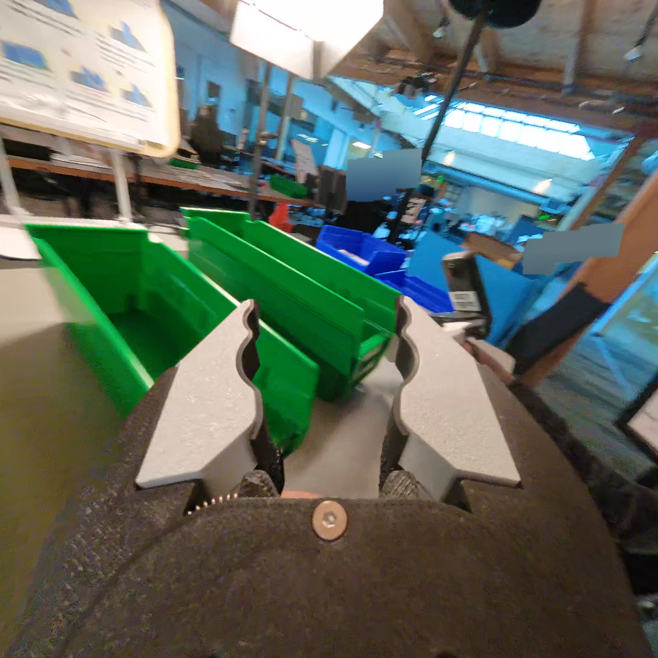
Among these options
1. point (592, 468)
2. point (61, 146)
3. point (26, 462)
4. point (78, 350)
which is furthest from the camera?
point (61, 146)

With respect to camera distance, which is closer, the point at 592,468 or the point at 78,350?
the point at 78,350

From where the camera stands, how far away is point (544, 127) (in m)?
4.817

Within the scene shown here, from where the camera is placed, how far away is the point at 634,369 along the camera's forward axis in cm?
385.8

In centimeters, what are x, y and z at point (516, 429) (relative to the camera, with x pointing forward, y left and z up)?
(7.1, -4.7, -2.5)

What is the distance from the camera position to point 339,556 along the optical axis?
0.046 m

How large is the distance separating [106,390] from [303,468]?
190mm

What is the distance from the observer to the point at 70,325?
0.279 meters

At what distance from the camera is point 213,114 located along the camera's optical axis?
3.422 meters

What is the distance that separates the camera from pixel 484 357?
40.3 cm

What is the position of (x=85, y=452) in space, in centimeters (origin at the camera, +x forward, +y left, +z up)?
(21.0, 18.0, -9.2)

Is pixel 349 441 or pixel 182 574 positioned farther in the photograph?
pixel 349 441

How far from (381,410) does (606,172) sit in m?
6.280

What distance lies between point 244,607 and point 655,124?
6730mm

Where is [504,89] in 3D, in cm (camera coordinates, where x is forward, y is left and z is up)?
(483.6, -299.4, 407.7)

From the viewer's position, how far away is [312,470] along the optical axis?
25.5cm

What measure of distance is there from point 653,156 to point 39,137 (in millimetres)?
6680

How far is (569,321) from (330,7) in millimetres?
1255

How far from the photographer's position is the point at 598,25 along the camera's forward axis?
3338 millimetres

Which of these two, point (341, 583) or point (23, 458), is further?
point (23, 458)

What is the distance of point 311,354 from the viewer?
0.318 meters

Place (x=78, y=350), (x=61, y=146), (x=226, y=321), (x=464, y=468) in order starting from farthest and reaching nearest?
1. (x=61, y=146)
2. (x=78, y=350)
3. (x=226, y=321)
4. (x=464, y=468)
